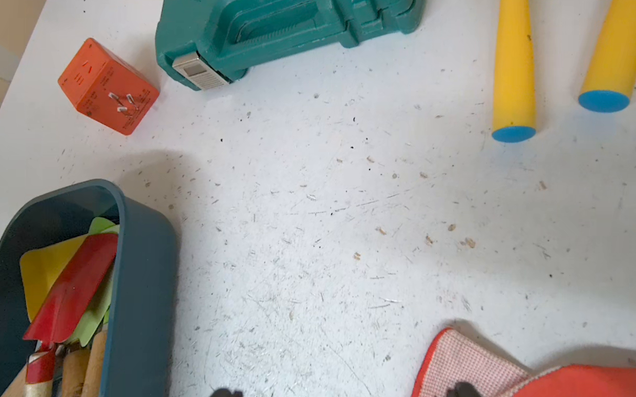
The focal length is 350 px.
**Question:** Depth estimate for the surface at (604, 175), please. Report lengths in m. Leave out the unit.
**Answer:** 0.200

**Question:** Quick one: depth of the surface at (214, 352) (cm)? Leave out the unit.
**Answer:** 28.0

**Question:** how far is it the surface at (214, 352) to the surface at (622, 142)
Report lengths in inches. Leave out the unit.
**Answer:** 12.1

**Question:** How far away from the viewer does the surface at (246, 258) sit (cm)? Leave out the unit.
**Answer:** 29.1

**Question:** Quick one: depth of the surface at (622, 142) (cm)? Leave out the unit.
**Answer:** 20.1

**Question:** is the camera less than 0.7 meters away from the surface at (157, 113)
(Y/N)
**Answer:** Y.

